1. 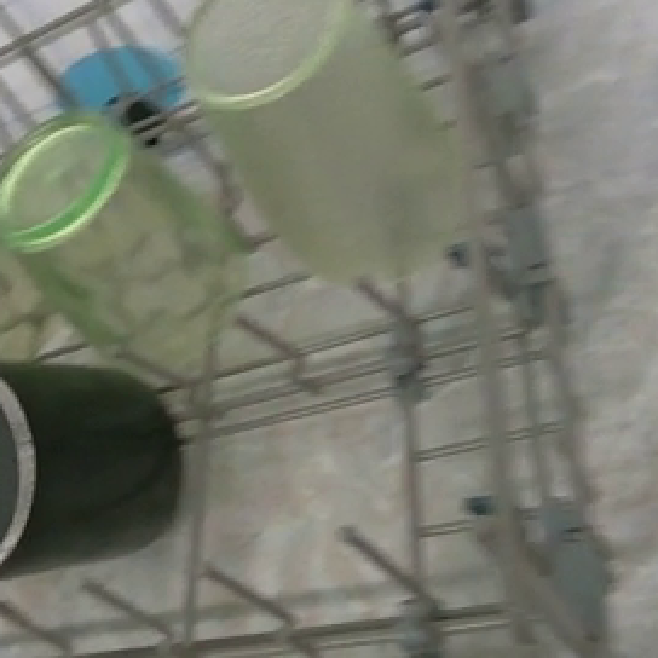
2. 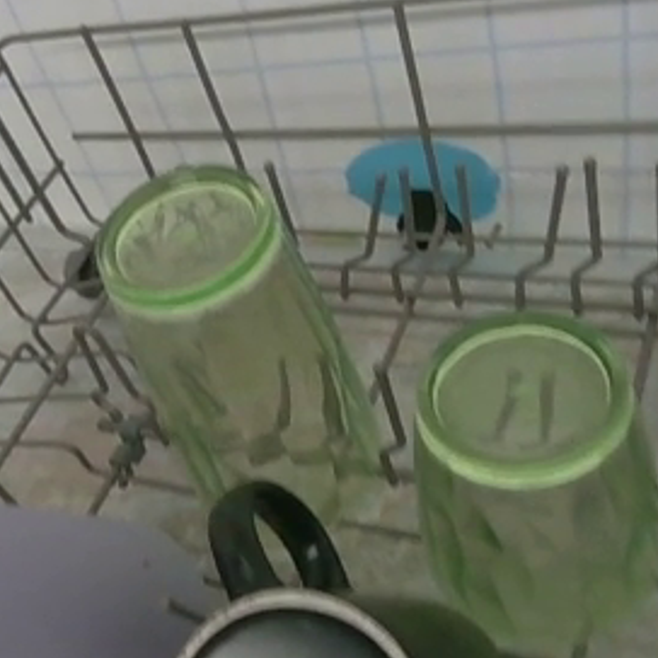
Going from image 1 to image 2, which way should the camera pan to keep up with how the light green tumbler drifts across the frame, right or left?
Right

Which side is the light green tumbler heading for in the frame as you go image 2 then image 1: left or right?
Left

